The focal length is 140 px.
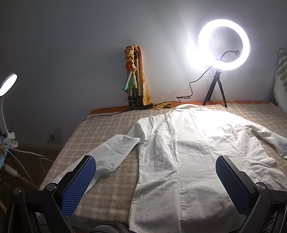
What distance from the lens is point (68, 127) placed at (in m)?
1.002

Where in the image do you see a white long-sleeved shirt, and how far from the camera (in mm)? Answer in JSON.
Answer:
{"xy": [195, 159], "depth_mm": 418}

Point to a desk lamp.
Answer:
[8, 81]

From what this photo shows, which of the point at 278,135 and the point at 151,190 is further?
the point at 278,135

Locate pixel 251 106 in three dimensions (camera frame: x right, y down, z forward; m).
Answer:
(0.670, -0.060, 0.703)

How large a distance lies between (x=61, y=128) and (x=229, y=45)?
128.8cm

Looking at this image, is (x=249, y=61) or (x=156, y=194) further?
(x=249, y=61)

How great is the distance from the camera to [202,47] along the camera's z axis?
63.1 centimetres

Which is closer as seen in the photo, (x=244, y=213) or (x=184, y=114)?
(x=244, y=213)

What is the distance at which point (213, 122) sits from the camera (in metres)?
0.585

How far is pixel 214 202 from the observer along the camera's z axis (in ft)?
0.908

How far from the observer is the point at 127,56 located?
0.668 m

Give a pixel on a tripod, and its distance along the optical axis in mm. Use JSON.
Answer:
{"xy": [217, 76], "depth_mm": 692}

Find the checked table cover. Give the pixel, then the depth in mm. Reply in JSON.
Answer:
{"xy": [112, 180], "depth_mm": 384}

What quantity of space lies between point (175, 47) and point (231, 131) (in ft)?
1.695

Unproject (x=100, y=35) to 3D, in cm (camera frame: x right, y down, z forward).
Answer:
(-25.3, -45.6, 68.5)

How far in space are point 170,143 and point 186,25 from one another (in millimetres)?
616

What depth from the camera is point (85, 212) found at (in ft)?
0.961

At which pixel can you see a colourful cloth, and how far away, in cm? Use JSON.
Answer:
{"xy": [134, 81], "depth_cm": 73.7}

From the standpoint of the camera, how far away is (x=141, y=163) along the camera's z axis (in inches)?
17.13

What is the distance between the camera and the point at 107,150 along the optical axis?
46.7 centimetres

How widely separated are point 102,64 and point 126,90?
0.216m
